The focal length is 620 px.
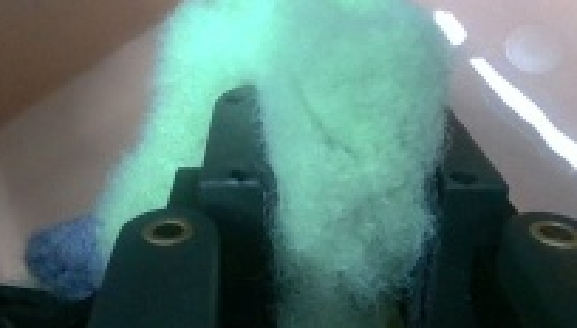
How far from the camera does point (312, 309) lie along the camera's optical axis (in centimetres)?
8.2

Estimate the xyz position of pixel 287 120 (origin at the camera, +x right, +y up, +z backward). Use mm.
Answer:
(0, 6, -79)

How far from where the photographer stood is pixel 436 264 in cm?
8.0

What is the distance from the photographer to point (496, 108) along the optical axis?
179 mm

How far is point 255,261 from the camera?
7.9 centimetres

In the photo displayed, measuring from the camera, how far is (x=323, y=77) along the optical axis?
0.077 meters

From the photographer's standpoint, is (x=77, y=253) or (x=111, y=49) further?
(x=111, y=49)

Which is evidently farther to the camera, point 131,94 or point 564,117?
point 131,94

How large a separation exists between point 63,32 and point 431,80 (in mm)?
147

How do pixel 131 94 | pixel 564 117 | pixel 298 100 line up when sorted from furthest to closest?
pixel 131 94 > pixel 564 117 > pixel 298 100

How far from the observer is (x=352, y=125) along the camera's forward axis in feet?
0.254

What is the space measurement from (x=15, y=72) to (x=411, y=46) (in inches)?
6.11

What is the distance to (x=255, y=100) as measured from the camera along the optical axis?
85mm

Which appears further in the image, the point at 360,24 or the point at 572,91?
the point at 572,91

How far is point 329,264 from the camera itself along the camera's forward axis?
0.263 feet

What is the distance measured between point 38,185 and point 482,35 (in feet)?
0.493

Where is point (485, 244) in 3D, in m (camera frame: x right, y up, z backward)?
(0.025, -0.010, -0.079)

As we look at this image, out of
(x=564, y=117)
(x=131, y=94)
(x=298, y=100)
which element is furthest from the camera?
(x=131, y=94)

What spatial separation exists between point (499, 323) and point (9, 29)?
0.537 feet

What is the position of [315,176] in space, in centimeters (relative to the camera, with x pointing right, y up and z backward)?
(0.3, -0.1, -7.7)

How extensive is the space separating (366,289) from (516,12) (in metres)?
0.136

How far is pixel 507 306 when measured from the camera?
0.235 feet
